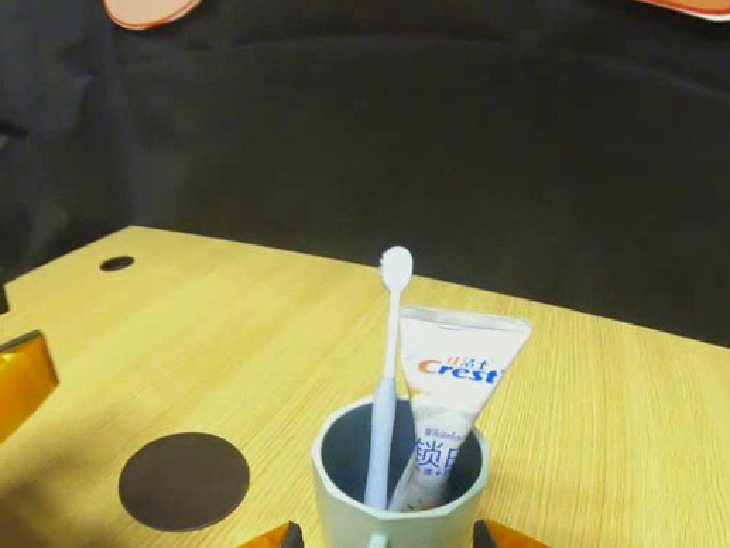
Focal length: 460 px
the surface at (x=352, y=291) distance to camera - 0.515 meters.
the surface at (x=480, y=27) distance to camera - 0.351 meters.
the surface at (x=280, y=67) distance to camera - 0.459 meters.
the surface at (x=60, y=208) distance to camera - 0.620 meters.
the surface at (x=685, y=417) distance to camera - 0.311 meters.
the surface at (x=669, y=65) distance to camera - 0.288 meters.
